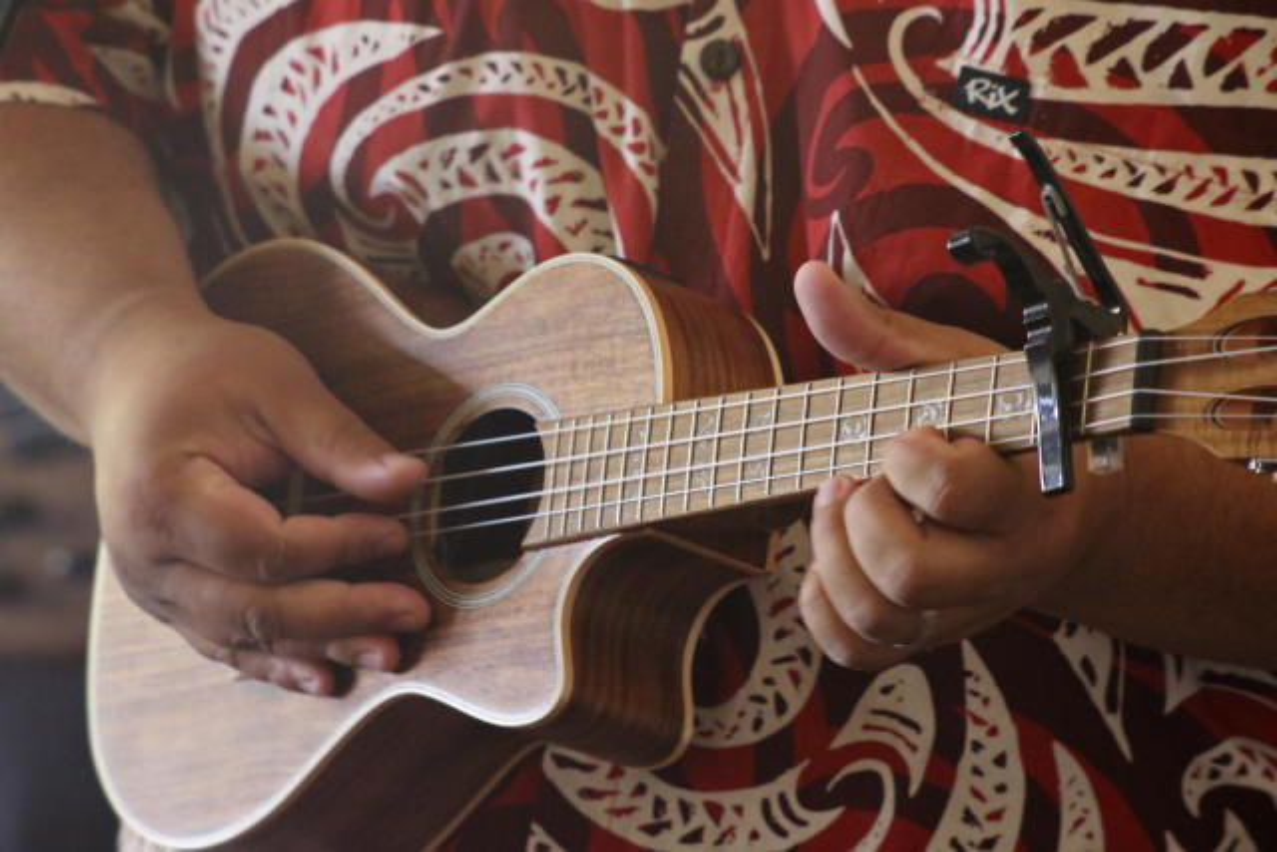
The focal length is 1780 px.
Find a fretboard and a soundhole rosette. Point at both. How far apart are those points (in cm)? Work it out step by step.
Fretboard: at (801, 439), depth ≈ 60.1 cm
Soundhole rosette: at (481, 497), depth ≈ 72.3 cm
Offset across the image ≈ 12.1 cm
Depth offset = 72.3 − 60.1 = 12.2 cm
Straight-line distance = √(offset across the image² + depth offset²) = √(12.1² + 12.2²) = 17.2 cm
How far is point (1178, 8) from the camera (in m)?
0.634
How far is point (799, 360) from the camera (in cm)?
70.4
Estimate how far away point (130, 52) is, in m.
0.883
